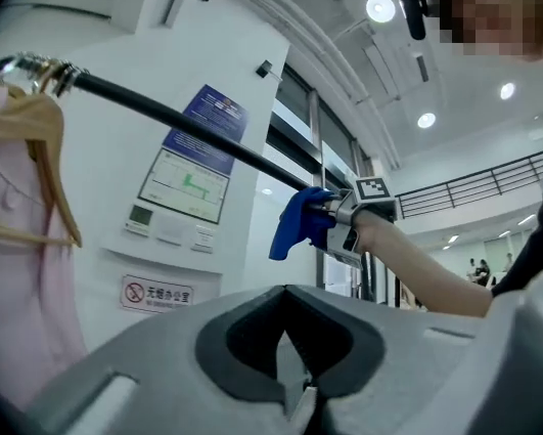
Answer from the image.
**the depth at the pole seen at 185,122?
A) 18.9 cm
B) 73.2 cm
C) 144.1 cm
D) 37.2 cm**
A

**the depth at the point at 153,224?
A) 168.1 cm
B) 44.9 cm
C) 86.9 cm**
B

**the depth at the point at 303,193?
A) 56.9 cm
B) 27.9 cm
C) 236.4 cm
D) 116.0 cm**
B

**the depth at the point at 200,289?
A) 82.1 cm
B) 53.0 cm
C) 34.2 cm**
B

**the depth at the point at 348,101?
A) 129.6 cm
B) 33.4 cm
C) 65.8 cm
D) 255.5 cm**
D

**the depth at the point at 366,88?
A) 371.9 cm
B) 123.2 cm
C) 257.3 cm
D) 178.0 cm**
C

